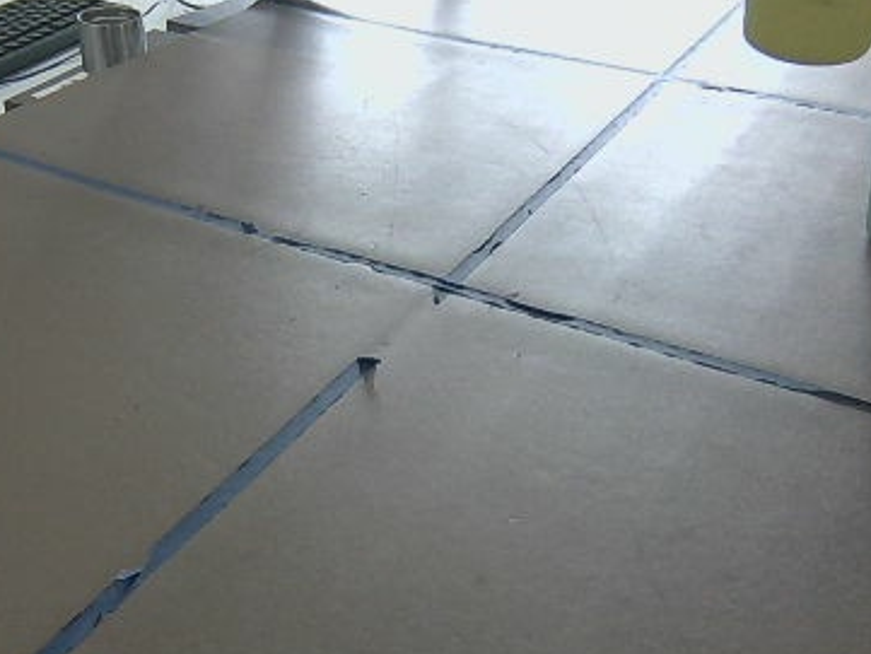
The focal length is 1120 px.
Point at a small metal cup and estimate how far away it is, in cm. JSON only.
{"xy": [109, 32], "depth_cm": 95.8}
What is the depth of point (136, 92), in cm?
87.8
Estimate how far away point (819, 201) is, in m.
0.723
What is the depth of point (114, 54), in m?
0.963
